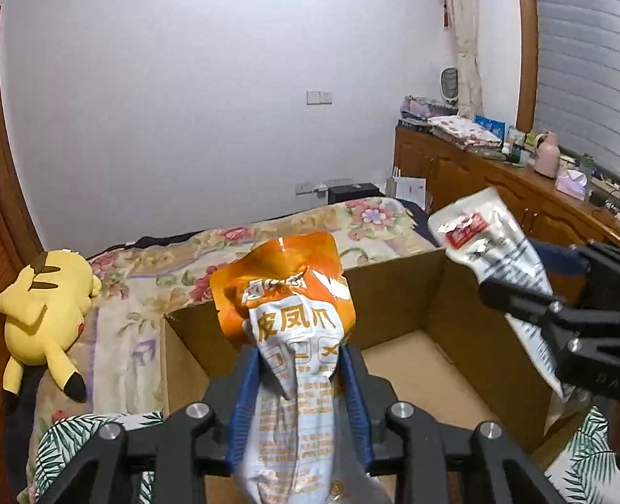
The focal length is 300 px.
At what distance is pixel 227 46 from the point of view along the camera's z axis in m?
1.259

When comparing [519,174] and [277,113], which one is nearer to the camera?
[519,174]

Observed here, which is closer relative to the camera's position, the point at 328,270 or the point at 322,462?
the point at 322,462

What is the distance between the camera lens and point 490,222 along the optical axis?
0.170 m

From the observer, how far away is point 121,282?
797mm

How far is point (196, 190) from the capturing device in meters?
1.619

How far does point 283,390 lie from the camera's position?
0.333 ft

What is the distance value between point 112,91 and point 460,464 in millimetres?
1744

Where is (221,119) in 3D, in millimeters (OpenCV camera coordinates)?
(-473, -729, 1472)

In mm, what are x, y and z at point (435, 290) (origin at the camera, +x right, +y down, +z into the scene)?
(150, 44, 335)

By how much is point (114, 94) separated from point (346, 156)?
1440 millimetres

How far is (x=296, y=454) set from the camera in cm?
8.6

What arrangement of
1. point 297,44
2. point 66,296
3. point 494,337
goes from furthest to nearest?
point 297,44 → point 66,296 → point 494,337

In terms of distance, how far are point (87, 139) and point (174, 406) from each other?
166.6 centimetres

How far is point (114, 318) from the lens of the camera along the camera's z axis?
0.674 meters

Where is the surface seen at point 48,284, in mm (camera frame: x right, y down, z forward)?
(-690, 70, 562)

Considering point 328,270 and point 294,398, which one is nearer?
point 294,398

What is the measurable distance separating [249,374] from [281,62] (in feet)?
5.628

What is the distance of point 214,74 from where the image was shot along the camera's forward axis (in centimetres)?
132.2

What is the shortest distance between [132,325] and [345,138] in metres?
1.598

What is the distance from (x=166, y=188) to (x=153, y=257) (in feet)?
2.534

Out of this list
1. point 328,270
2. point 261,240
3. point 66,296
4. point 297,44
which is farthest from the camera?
point 297,44

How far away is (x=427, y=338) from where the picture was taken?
35.1cm
